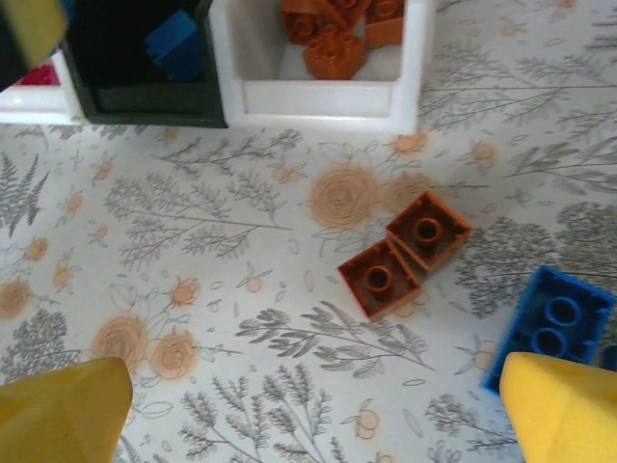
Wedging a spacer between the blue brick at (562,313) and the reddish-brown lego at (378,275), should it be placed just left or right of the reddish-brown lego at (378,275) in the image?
right
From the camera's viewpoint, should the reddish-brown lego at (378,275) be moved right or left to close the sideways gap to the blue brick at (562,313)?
right
